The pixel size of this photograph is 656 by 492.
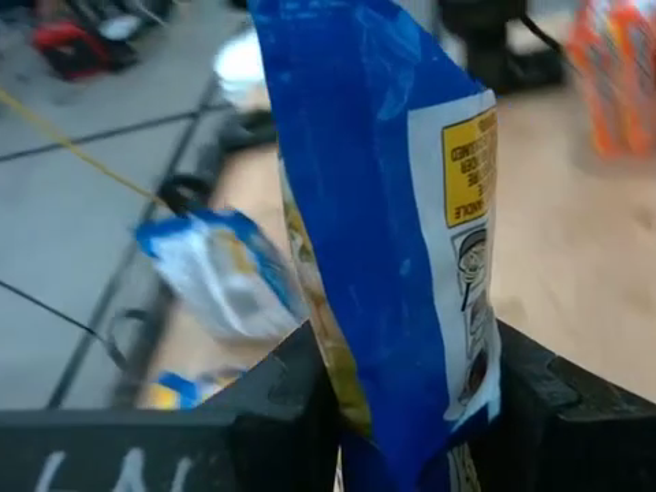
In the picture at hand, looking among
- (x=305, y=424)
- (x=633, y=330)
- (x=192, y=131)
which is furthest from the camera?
(x=192, y=131)

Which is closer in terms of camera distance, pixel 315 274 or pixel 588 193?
pixel 315 274

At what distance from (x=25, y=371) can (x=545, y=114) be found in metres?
1.94

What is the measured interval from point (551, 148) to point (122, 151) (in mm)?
2692

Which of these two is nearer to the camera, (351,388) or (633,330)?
(351,388)

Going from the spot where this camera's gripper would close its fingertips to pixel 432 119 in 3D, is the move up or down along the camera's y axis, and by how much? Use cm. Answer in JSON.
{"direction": "up", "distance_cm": 3.7}

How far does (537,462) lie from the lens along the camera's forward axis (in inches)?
2.40

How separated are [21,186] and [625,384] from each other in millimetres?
3308

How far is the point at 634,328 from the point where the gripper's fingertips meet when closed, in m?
0.29

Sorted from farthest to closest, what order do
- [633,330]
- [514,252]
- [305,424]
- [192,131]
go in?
[192,131] → [514,252] → [633,330] → [305,424]

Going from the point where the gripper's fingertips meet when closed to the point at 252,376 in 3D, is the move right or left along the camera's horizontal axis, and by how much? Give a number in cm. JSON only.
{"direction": "left", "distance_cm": 2.9}

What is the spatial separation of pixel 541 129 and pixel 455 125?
47.9 cm

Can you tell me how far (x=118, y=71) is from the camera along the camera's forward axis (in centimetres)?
360.1

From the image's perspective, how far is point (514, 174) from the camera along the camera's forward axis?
44.2 cm

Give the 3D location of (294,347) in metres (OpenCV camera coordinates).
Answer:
(-0.006, 0.018, 0.079)

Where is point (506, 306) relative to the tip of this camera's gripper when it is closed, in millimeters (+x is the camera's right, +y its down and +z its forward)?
(129, 30, 245)

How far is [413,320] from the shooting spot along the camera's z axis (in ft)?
0.21

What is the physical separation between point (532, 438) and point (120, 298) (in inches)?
77.28

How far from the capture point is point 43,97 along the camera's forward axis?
381.6 cm

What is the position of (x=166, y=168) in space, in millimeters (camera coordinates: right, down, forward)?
(-843, -404, 2380)

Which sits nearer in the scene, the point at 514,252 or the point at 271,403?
the point at 271,403

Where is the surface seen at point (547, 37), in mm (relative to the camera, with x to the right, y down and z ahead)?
(264, -251, 513)

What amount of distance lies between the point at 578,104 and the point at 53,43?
4131mm

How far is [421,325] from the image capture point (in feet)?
0.21

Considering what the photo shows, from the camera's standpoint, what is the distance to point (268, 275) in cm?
35.2

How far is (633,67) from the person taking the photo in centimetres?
34.8

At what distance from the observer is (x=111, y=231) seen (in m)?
2.16
